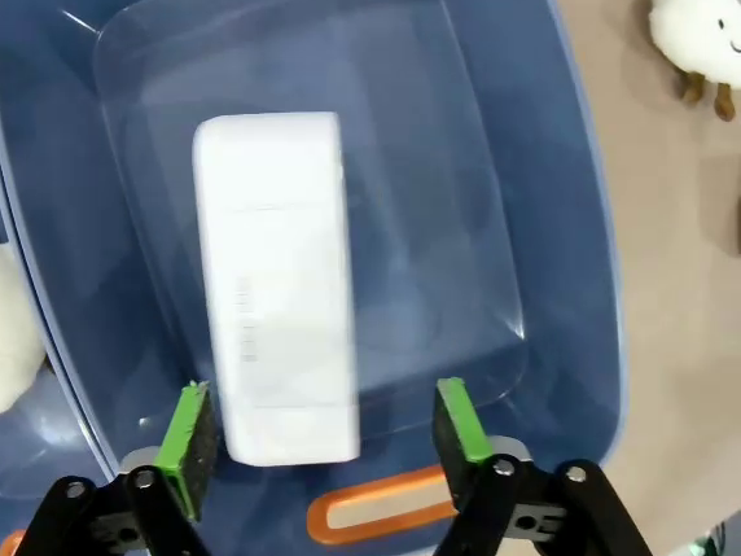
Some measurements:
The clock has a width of 2.1 inches.
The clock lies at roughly 6.5 inches from the camera.
